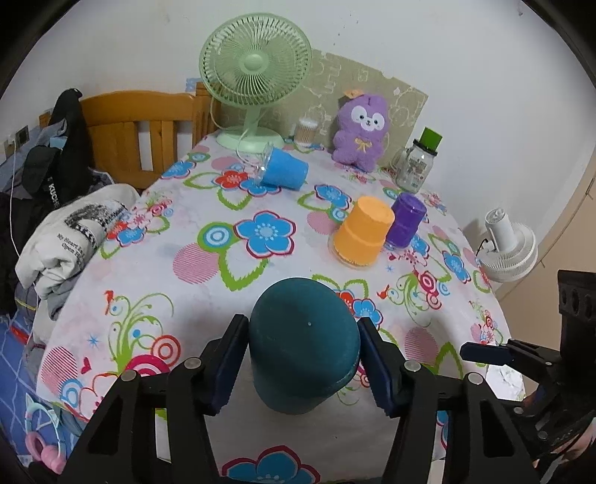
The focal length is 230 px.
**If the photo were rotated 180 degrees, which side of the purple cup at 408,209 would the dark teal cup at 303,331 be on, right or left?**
right

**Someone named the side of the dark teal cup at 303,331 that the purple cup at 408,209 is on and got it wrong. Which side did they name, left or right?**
left

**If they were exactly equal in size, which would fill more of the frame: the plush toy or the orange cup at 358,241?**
the orange cup

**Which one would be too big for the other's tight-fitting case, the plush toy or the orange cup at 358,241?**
the plush toy

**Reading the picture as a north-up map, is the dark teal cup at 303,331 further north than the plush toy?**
no

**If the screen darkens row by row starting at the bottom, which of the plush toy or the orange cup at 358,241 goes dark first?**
the orange cup

